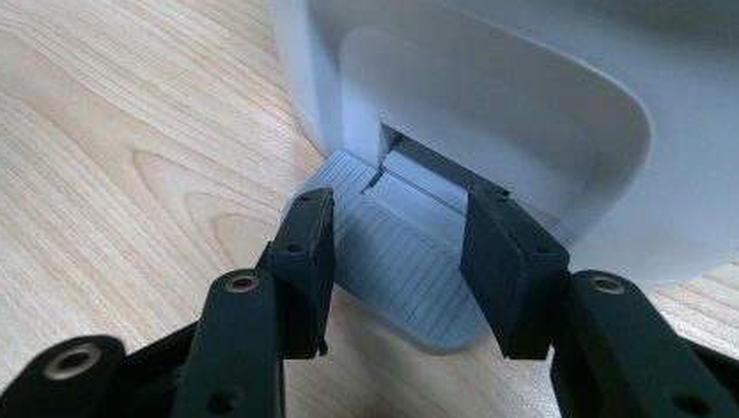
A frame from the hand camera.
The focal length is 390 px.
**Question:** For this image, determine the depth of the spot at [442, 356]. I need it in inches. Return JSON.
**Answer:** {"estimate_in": 4.3}

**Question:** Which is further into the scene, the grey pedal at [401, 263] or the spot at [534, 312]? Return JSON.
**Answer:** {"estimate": "grey pedal at [401, 263]"}

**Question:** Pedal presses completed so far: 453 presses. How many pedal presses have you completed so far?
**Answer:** 453 presses

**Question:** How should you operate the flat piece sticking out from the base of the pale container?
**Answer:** Press it gently downward.

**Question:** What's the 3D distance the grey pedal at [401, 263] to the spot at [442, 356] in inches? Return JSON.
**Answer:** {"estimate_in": 1.1}

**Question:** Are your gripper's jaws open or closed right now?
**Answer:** The gripper's jaws are open, with a gap between them.

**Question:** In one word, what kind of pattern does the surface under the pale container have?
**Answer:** Woodgrain

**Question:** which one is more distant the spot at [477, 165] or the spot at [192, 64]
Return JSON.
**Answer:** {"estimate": "spot at [192, 64]"}

